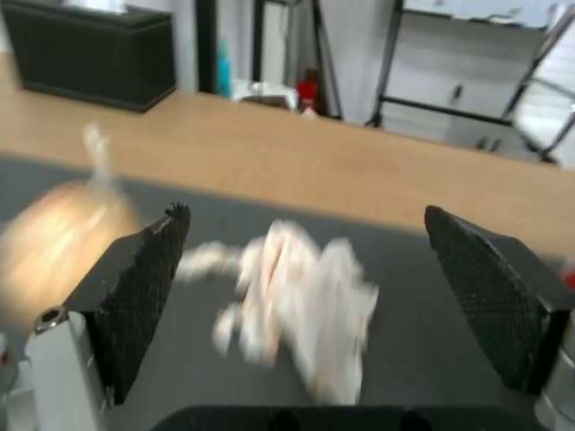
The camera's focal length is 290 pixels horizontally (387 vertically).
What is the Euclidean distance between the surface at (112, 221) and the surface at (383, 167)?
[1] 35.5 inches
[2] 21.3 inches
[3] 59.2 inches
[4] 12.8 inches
4
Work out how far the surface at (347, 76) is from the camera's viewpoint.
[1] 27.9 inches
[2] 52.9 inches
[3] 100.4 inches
3
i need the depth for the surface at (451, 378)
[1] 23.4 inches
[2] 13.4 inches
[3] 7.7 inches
3
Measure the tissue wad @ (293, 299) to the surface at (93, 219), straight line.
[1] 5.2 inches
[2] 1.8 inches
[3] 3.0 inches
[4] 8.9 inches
1
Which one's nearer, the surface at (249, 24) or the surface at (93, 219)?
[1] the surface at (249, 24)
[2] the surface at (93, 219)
2
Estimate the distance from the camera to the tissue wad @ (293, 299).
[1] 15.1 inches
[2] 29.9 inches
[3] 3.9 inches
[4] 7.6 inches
4
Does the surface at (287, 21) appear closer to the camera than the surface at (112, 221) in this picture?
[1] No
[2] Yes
1
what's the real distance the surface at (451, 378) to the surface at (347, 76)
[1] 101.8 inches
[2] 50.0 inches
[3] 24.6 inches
1
